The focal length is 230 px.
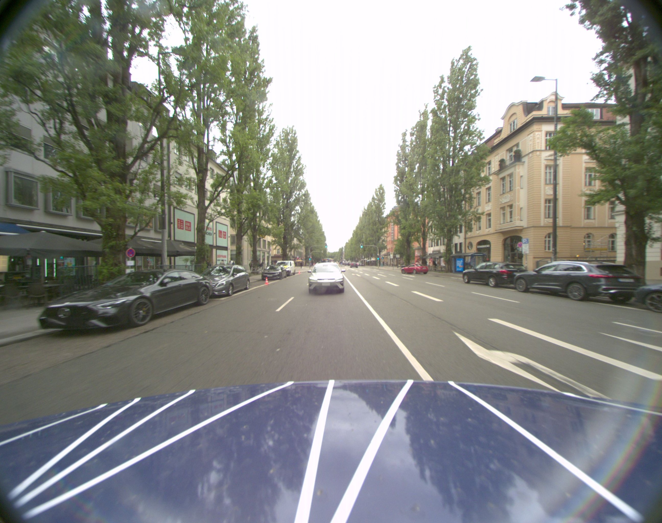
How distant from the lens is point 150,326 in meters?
6.48

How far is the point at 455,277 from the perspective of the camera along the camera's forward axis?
23581 millimetres

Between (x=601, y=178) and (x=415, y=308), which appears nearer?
(x=415, y=308)

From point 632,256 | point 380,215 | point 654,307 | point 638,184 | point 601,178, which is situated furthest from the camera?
point 380,215

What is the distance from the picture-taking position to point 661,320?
662cm

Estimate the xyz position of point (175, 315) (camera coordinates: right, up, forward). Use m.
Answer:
(-5.38, -1.75, 7.98)

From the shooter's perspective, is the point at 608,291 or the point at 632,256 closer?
the point at 608,291

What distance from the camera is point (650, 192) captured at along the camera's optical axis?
11.0 meters

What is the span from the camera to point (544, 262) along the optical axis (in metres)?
27.0

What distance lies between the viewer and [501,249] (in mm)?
32496

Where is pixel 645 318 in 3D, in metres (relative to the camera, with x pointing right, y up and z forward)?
(9.16, -1.60, 6.81)

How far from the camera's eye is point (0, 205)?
12.2m

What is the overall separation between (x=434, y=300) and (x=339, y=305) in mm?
3915

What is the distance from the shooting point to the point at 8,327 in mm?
6260

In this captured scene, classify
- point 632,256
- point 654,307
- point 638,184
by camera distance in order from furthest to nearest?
point 632,256 > point 638,184 > point 654,307

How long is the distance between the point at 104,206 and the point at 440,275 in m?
27.6

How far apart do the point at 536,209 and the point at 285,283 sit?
1171 inches

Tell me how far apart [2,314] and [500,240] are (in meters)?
42.9

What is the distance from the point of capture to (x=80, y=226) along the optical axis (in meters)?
16.0

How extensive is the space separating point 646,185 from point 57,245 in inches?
1043

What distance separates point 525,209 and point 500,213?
10.9 feet

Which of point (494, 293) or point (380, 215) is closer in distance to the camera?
point (494, 293)

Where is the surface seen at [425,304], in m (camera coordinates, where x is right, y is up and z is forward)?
(3.40, -1.48, 8.52)
